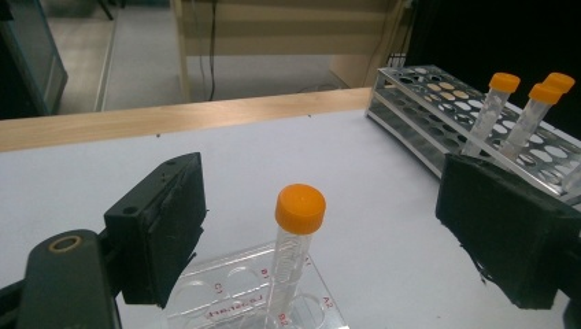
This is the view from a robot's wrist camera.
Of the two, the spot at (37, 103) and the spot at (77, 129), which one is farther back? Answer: the spot at (37, 103)
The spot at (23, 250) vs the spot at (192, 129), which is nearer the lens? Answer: the spot at (23, 250)
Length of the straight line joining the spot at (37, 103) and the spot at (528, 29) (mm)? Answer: 1807 millimeters
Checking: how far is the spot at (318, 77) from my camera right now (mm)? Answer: 2299 millimeters
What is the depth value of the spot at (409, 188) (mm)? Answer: 327 millimeters
